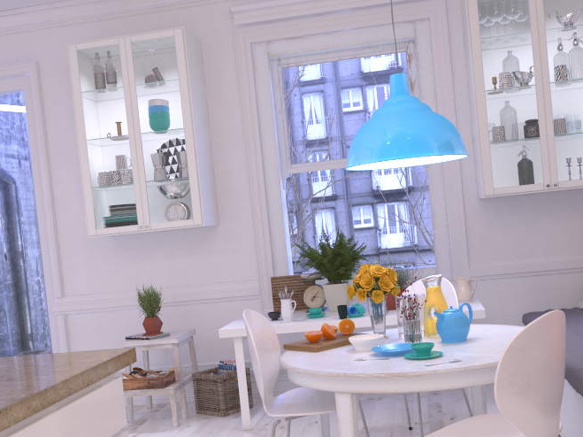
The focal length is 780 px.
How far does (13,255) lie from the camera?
6.63 m

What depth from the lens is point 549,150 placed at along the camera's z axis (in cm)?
483

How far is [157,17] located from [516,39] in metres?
2.47

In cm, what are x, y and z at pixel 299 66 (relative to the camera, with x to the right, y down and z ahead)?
(6, -107, 563)

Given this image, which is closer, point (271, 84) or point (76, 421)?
point (76, 421)

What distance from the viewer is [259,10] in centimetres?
543

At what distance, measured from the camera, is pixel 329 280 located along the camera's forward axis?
492 cm

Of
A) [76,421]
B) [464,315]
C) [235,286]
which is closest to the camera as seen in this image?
[76,421]

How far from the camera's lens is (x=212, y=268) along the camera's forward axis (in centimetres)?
558

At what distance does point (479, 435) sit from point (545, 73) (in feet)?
9.68

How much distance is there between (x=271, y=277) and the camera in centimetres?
519

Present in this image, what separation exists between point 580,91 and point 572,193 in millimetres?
721

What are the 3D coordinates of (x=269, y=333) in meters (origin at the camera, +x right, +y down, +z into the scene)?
(-0.10, 0.51, 3.42)

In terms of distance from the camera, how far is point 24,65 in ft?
18.9

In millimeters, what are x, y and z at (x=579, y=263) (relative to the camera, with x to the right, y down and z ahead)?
(1893, 295, 5160)

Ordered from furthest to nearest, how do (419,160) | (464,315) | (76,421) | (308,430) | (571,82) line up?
(571,82), (308,430), (419,160), (464,315), (76,421)

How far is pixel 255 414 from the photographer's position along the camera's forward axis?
4.97 meters

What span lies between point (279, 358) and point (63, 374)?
1.53 m

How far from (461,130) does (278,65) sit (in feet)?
4.50

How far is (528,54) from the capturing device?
15.9ft

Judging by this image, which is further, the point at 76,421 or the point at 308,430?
the point at 308,430

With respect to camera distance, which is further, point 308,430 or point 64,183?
point 64,183

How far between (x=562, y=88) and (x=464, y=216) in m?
1.02
